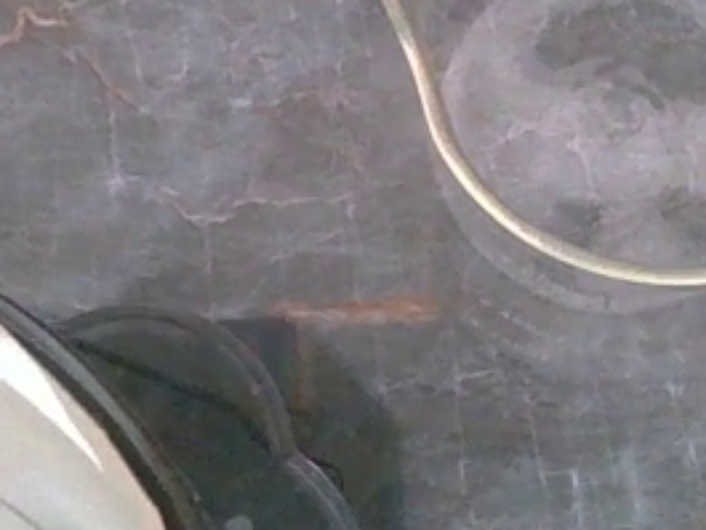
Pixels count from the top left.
For point [51, 145] versus point [190, 331], closer to the camera is point [190, 331].
